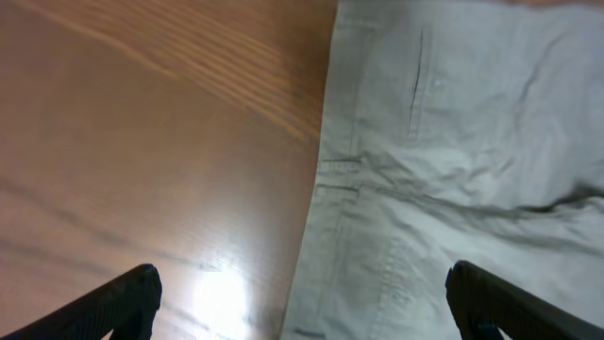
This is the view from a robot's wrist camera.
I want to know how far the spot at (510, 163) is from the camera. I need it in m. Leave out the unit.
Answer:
0.390
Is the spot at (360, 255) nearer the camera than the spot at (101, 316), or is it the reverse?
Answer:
spot at (101, 316)
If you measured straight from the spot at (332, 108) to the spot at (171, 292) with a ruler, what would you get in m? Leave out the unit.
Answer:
0.288
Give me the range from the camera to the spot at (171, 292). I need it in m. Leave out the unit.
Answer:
0.354
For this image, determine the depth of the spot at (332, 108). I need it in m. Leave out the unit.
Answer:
0.369
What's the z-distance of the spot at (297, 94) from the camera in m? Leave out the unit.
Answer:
0.365
